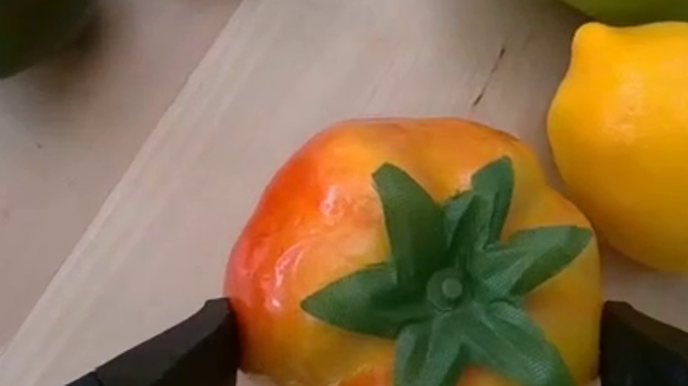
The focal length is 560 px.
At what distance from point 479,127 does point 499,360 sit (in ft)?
0.154

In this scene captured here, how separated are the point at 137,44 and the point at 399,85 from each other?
0.247ft

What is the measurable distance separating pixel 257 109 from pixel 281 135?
1.0cm

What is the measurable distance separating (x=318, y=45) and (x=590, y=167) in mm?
83

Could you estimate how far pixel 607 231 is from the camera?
0.457ft

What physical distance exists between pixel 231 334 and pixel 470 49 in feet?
0.378

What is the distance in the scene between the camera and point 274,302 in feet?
0.308

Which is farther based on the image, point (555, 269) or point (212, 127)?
point (212, 127)

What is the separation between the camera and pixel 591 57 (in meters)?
0.138

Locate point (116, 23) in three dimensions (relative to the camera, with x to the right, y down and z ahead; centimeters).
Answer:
(-6.4, -4.8, 16.3)

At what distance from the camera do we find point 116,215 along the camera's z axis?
15.2 centimetres

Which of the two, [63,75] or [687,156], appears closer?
[687,156]

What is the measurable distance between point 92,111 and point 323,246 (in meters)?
0.097

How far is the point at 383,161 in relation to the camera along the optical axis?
0.097m

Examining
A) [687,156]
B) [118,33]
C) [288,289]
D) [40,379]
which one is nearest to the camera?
[288,289]

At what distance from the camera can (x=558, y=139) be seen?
0.466ft

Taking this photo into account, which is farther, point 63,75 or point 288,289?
point 63,75

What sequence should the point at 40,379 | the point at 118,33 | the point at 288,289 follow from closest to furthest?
1. the point at 288,289
2. the point at 40,379
3. the point at 118,33

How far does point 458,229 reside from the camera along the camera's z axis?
0.309ft

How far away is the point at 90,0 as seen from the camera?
0.486 feet

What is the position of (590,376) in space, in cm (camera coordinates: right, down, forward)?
(4.4, 3.3, 9.6)

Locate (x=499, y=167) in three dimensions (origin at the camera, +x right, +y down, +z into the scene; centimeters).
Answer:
(2.8, -0.5, 10.0)

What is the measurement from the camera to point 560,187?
0.161 meters
